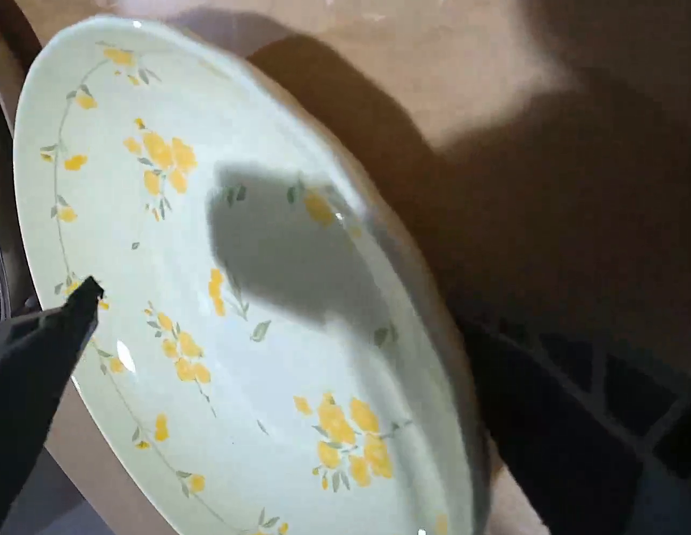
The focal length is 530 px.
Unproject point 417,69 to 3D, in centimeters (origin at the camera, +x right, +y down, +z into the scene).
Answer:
(1.6, -4.0, 10.3)

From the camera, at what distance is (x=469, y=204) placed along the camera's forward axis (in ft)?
0.36

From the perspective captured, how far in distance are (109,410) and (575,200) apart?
19.0 cm

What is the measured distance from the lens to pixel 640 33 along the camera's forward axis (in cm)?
7.8

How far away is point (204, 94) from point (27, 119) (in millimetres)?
71

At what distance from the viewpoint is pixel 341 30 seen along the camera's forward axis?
10.9 cm

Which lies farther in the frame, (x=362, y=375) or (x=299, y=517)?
(x=299, y=517)

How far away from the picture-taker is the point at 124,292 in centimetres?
19.9

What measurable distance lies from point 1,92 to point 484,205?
0.593ft

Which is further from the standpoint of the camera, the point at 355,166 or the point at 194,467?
the point at 194,467

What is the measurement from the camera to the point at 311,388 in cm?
15.7

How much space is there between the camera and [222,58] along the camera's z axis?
86 mm

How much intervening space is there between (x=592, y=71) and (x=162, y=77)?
100 mm

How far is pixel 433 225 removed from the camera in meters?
0.12

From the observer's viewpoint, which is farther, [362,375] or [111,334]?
[111,334]

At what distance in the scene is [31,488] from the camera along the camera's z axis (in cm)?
166.4

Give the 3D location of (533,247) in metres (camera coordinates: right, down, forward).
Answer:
(0.037, -0.003, 0.106)
